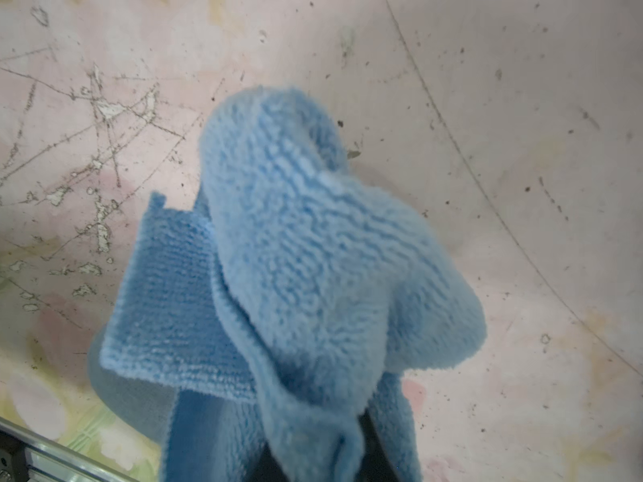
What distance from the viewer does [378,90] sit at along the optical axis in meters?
0.114

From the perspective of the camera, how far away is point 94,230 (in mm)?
165

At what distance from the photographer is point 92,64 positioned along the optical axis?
0.134 meters

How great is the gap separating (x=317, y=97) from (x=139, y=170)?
104mm

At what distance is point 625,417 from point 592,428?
0.049ft

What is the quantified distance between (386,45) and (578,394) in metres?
0.181

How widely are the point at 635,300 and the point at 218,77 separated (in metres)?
0.208

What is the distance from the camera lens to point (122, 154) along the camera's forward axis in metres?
0.145

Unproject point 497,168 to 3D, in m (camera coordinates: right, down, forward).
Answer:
(0.074, -0.028, 0.115)

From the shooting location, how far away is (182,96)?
5.12 inches

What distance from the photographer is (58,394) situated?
0.224 m

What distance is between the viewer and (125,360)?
0.212ft

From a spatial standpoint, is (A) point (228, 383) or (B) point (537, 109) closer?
(A) point (228, 383)

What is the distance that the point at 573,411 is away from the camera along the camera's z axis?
142 millimetres

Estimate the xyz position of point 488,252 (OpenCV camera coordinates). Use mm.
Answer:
(77, 5, 126)

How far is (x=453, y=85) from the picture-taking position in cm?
10.9

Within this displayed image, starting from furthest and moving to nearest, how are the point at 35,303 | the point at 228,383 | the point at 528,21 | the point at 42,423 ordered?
the point at 42,423, the point at 35,303, the point at 528,21, the point at 228,383

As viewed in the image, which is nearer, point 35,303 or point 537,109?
point 537,109

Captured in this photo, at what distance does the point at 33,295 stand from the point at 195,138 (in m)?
0.178

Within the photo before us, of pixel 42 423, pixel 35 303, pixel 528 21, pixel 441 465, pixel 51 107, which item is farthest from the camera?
pixel 42 423

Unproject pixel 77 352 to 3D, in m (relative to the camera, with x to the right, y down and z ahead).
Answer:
(-0.185, 0.079, 0.203)

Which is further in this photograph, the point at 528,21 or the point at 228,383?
the point at 528,21

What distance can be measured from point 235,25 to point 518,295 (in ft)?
0.565
